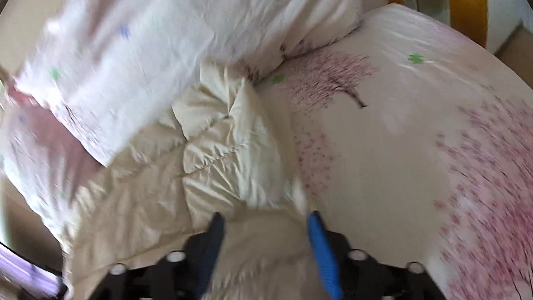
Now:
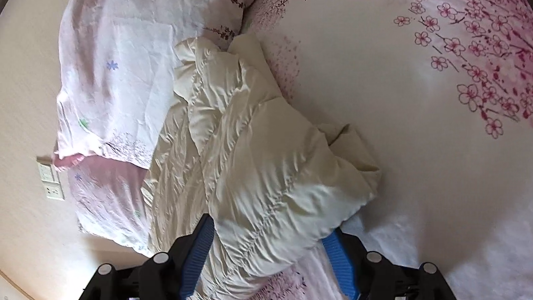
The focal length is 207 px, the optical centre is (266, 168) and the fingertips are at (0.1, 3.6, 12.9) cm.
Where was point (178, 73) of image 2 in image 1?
[194, 99]
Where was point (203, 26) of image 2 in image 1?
[241, 56]
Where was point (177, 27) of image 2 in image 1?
[218, 41]
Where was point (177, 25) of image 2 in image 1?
[218, 39]
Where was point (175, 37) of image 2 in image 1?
[207, 50]
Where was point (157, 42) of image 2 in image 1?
[186, 42]
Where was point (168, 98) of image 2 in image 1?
[156, 108]
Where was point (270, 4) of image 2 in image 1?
[316, 78]
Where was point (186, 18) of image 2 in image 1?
[231, 38]
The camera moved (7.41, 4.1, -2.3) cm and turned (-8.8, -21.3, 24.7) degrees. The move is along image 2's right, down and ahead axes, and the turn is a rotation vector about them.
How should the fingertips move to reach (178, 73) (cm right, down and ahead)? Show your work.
In image 1: (194, 99)
Lens distortion: too large to triangulate
Estimated depth ≈ 22.2 cm
Right of the camera ≈ -11.0 cm
Down from the camera ≈ -11.9 cm
Offset = (right, down, depth) − fingertips = (-11.0, -11.9, 22.2) − (0.1, 3.6, 12.9) = (-11.1, -15.5, 9.3) cm
Is that point where the fingertips would close? no
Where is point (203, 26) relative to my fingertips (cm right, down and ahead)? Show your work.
In image 1: (241, 56)
Lens distortion: too large to triangulate
Estimated depth ≈ 22.7 cm
Right of the camera ≈ -8.8 cm
Down from the camera ≈ -19.6 cm
Offset = (right, down, depth) − fingertips = (-8.8, -19.6, 22.7) − (0.1, 3.6, 12.9) = (-8.9, -23.2, 9.8) cm
Is that point where the fingertips would close? no
